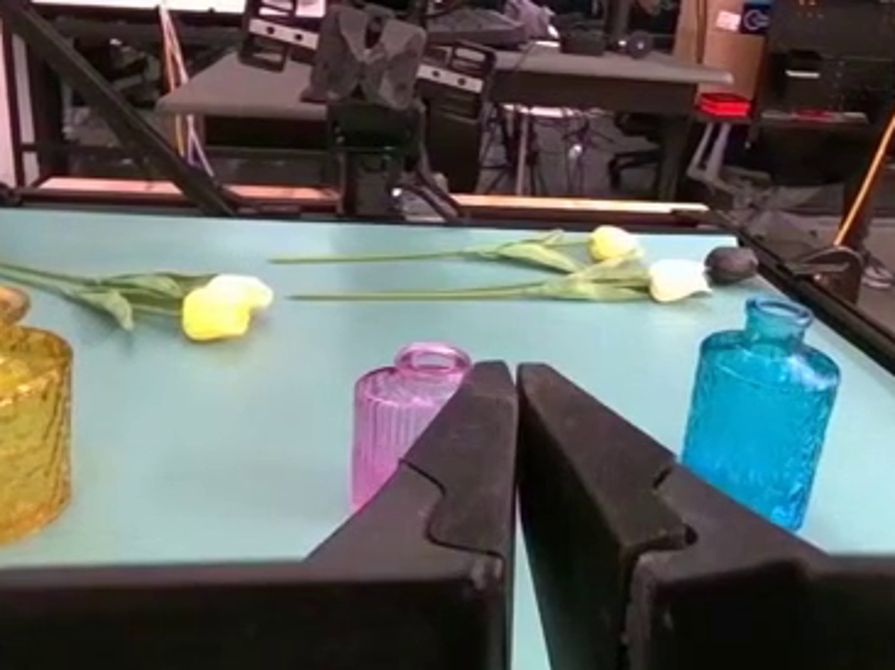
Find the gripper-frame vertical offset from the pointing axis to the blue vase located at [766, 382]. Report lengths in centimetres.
Shift 12.1 cm down.
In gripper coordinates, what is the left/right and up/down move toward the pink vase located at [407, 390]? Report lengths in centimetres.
It's 3.1 cm to the left and 11.8 cm down.
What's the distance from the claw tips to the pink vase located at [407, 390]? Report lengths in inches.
The gap is 9.5 in.
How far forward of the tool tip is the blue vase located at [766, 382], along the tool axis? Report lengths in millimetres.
About 220 mm along the axis.
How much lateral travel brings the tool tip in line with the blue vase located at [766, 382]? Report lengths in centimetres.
Should be 13.1 cm to the right.
